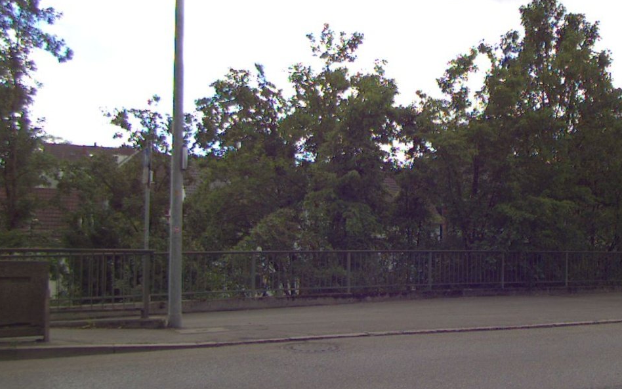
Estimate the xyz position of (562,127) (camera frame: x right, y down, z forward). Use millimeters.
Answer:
(8461, -2167, 21053)

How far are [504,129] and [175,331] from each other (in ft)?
45.0

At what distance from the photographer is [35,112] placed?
17002 millimetres

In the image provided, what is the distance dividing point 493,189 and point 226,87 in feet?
34.1

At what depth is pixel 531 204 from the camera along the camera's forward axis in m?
18.0

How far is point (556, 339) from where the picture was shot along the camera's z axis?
8806mm

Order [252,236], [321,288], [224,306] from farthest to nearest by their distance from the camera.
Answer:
[321,288] → [252,236] → [224,306]

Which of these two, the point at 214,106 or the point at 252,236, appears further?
the point at 214,106

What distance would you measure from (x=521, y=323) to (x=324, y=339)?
3639 mm

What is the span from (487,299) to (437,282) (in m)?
3.84

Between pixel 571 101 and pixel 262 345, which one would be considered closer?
pixel 262 345

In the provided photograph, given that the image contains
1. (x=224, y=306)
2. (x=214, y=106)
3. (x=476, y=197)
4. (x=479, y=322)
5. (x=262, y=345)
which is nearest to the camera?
(x=262, y=345)

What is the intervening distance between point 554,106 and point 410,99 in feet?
16.9

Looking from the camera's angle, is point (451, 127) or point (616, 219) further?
point (616, 219)

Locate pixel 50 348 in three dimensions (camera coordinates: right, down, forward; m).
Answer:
(-2.92, 1.68, 7.58)

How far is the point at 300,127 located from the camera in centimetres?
2120

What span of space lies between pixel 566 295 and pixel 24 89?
1418 cm

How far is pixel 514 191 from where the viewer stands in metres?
18.3

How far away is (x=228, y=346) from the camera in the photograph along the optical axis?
8162 millimetres

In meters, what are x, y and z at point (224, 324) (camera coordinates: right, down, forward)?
(-1.31, 1.94, 10.14)

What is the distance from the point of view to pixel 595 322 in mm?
10376

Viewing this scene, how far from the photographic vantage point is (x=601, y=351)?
25.6 ft

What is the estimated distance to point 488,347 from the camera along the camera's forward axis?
8.06 m
